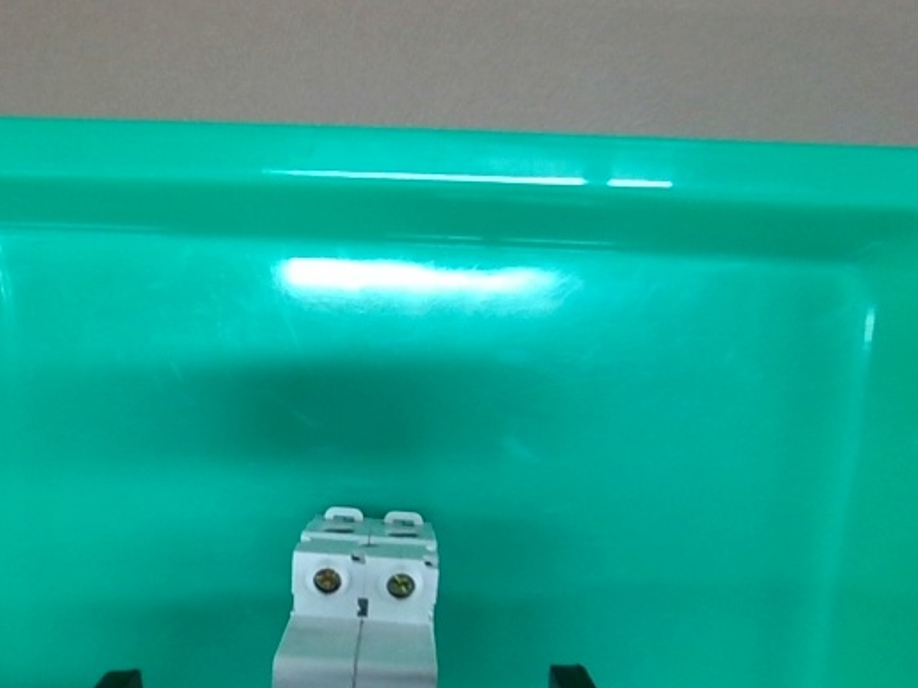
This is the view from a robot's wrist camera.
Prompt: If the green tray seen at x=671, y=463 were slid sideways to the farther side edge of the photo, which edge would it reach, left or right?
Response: left

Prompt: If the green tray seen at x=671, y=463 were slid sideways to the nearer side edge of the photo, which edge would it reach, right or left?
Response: right

